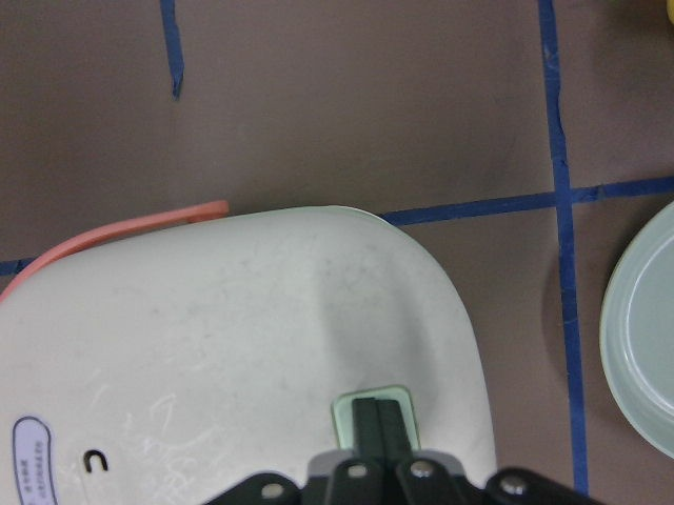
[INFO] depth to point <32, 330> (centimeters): 16.2
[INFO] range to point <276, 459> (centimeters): 15.8
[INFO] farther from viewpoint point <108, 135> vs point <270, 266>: point <108, 135>
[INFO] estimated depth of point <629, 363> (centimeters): 31.8
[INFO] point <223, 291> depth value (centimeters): 15.6
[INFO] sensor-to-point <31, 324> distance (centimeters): 16.2
